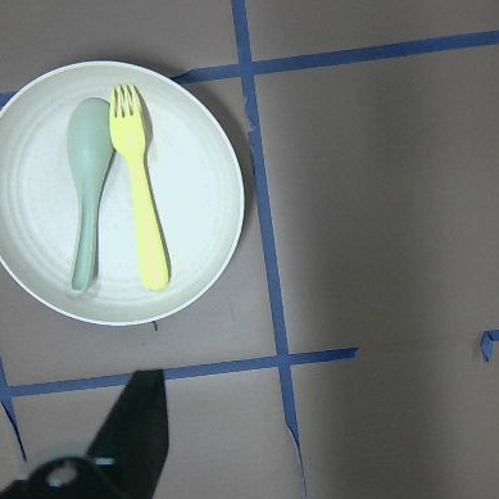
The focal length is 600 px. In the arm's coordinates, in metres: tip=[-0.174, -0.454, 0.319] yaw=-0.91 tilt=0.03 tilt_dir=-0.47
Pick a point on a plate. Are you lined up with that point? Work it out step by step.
Plate: at (27, 196)
Where the gripper would land: (315, 207)
Error right in the picture ≈ -0.225 m
Error up in the picture ≈ 0.012 m
Picture right, in the arm's axes = (cos(yaw), sin(yaw)) = (cos(-0.91), sin(-0.91)) = (0.614, -0.790)
Picture up, in the arm's axes = (-sin(yaw), cos(yaw)) = (0.790, 0.614)
Move = error right × picture right + error up × picture up = -0.225 × (0.614, -0.790) + 0.012 × (0.790, 0.614) = (-0.129, 0.185) m
New position = tip + move = (-0.174, -0.454) + (-0.129, 0.185) = (-0.303, -0.269) m
Distance to move = √((-0.129)² + 0.185²) = 0.226 m
Lined up (within 0.02 m)? 0.226 ≥ 0.02, so no
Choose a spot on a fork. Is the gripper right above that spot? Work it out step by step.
Fork: at (127, 130)
Where the gripper would land: (315, 207)
Error right in the picture ≈ -0.139 m
Error up in the picture ≈ 0.062 m
Picture right, in the arm's axes = (cos(yaw), sin(yaw)) = (cos(-0.91), sin(-0.91)) = (0.614, -0.790)
Picture up, in the arm's axes = (-sin(yaw), cos(yaw)) = (0.790, 0.614)
Move = error right × picture right + error up × picture up = -0.139 × (0.614, -0.790) + 0.062 × (0.790, 0.614) = (-0.036, 0.148) m
New position = tip + move = (-0.174, -0.454) + (-0.036, 0.148) = (-0.210, -0.306) m
Distance to move = √((-0.036)² + 0.148²) = 0.152 m
Lined up (within 0.02 m)? 0.152 ≥ 0.02, so no
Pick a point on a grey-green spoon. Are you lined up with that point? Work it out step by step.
Grey-green spoon: at (90, 148)
Where the gripper would land: (315, 207)
Error right in the picture ≈ -0.169 m
Error up in the picture ≈ 0.050 m
Picture right, in the arm's axes = (cos(yaw), sin(yaw)) = (cos(-0.91), sin(-0.91)) = (0.614, -0.790)
Picture up, in the arm's axes = (-sin(yaw), cos(yaw)) = (0.790, 0.614)
Move = error right × picture right + error up × picture up = -0.169 × (0.614, -0.790) + 0.050 × (0.790, 0.614) = (-0.064, 0.164) m
New position = tip + move = (-0.174, -0.454) + (-0.064, 0.164) = (-0.238, -0.290) m
Distance to move = √((-0.064)² + 0.164²) = 0.176 m
Lined up (within 0.02 m)? 0.176 ≥ 0.02, so no
